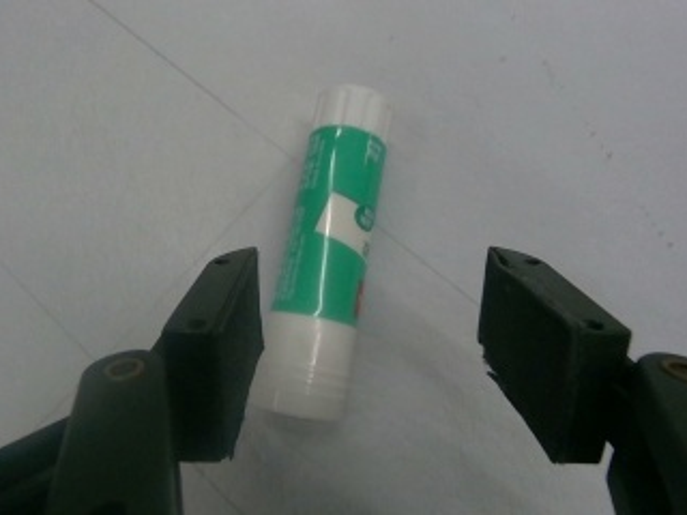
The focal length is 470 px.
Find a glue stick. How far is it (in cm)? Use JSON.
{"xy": [301, 385], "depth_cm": 11.8}
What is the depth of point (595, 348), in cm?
7.0
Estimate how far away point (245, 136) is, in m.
0.163
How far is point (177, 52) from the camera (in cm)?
17.3
